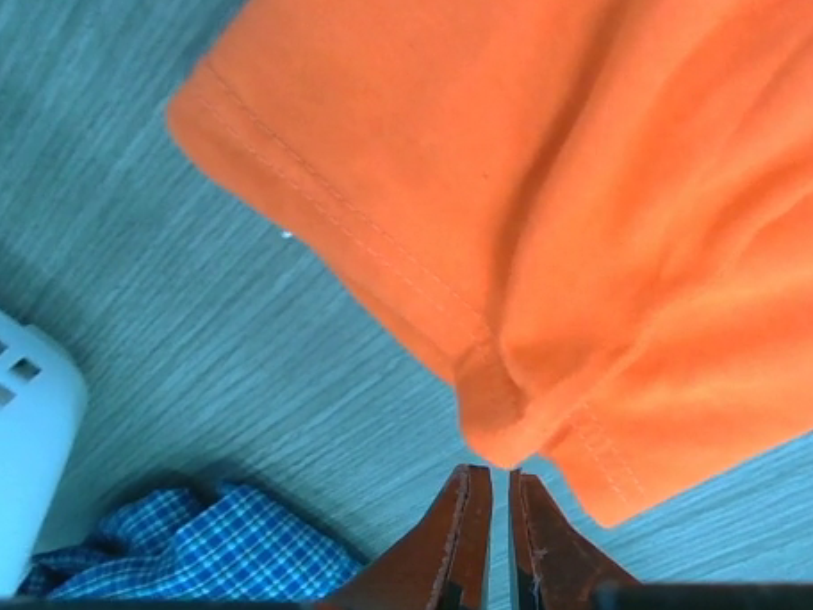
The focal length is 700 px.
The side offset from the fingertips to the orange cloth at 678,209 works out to 4.3 cm right.
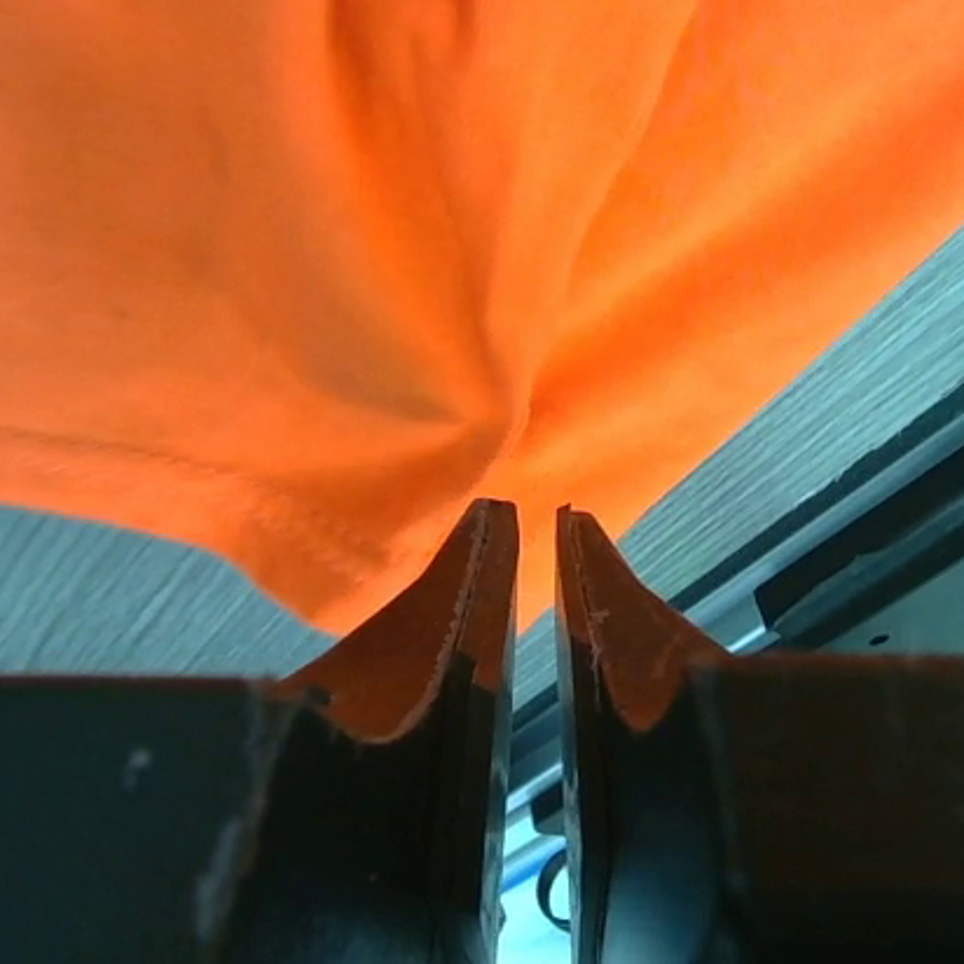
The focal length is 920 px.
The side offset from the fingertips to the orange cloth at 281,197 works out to 3.5 cm left.
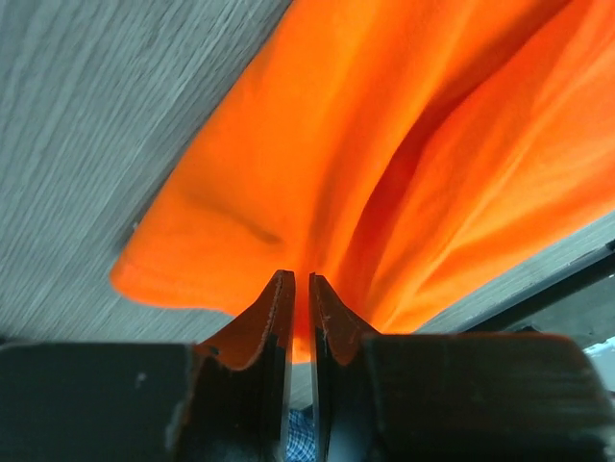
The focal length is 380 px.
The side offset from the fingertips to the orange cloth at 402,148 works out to 3.8 cm right.
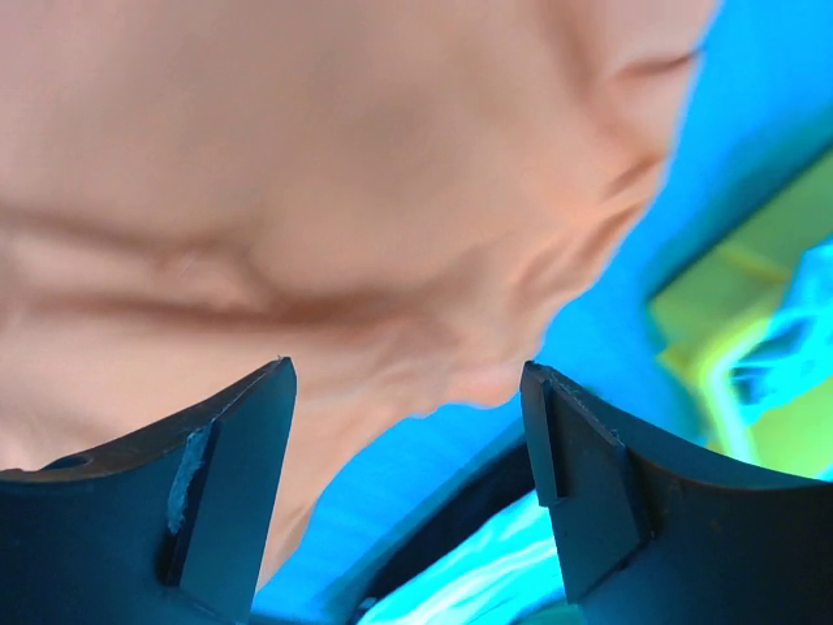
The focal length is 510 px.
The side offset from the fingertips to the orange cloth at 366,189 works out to 1.7 cm left.
